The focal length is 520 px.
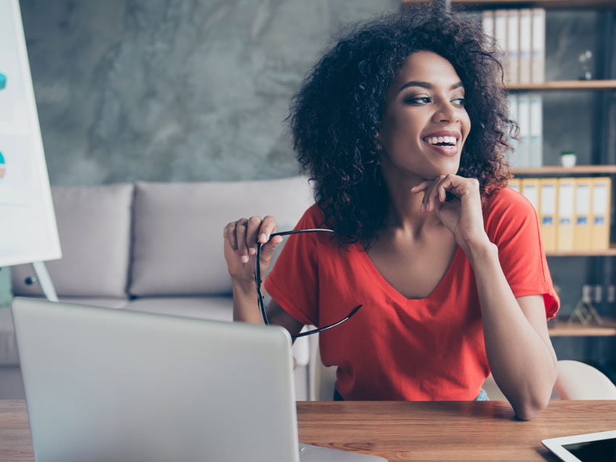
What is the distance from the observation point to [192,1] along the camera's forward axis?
280 centimetres

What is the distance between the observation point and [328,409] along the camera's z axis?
0.76 m

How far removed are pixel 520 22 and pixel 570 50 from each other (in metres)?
0.46

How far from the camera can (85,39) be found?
288cm

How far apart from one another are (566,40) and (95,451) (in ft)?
9.02

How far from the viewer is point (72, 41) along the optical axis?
2.89 m

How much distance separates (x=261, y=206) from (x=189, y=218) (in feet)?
1.16

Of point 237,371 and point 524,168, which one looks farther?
point 524,168

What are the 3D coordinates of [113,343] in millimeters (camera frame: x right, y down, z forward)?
(-171, 99, 472)

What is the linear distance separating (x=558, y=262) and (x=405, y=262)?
6.41ft

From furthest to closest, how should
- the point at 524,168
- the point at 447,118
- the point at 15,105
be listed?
the point at 524,168
the point at 15,105
the point at 447,118

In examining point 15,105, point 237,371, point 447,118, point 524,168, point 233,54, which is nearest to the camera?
point 237,371

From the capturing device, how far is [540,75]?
2.27 metres

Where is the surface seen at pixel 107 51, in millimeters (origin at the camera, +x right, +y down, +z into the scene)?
(-1073, -968, 2871)

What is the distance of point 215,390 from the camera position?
17.5 inches

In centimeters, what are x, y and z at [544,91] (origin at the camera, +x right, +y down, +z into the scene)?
(118, -70, 250)

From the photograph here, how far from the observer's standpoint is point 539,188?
7.42 ft

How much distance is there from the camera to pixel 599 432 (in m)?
0.65

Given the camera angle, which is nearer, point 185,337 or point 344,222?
point 185,337

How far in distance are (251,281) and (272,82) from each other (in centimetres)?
203

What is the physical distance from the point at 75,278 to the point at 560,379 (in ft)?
7.39

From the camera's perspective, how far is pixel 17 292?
8.48 ft

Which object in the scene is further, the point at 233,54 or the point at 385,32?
the point at 233,54
